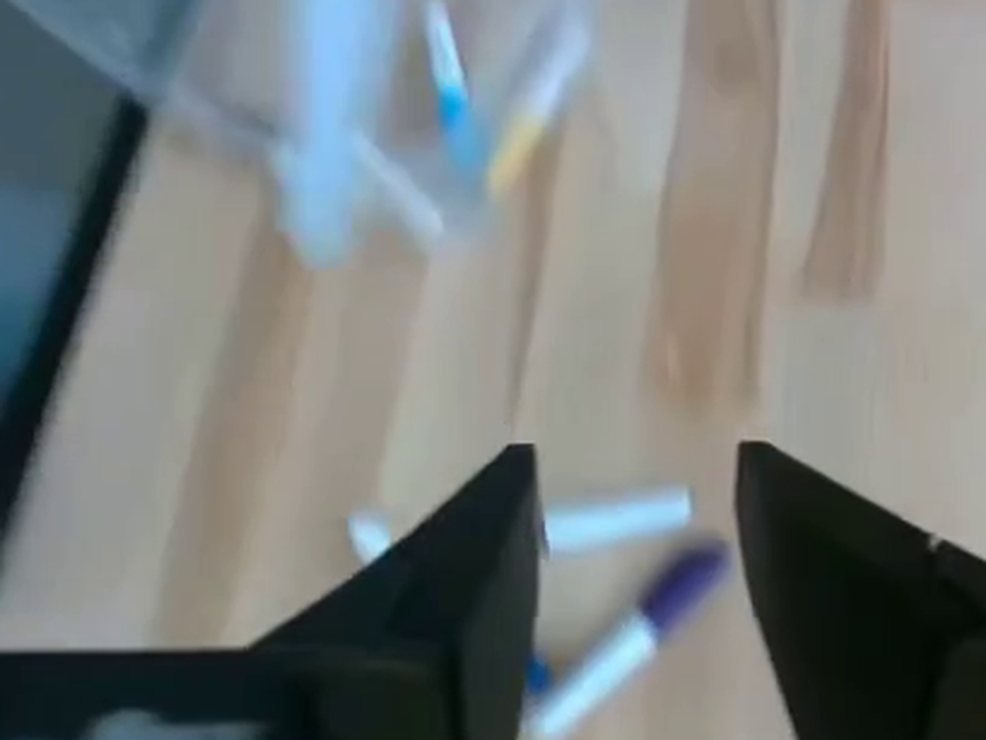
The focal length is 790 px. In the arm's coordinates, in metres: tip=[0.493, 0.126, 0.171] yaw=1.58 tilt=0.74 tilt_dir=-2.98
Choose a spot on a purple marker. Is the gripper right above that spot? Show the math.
Purple marker: pixel (693, 574)
Going straight down, the gripper lands at: (681, 588)
Error right in the image ≈ 0.004 m
Error up in the image ≈ 0.004 m
Image right, in the arm's axes = (cos(yaw), sin(yaw)) = (cos(1.58), sin(1.58)) = (-0.009, 1.000)
Image up, in the arm's axes = (-sin(yaw), cos(yaw)) = (-1.000, -0.009)
Move = error right × image right + error up × image up = 0.004 × (-0.009, 1.000) + 0.004 × (-1.000, -0.009) = (-0.004, 0.004) m
Target = tip + move = (0.493, 0.126) + (-0.004, 0.004) = (0.489, 0.130) m
Distance to move = √((-0.004)² + 0.004²) = 0.006 m
Lined up (within 0.02 m)? 0.006 < 0.02, so yes
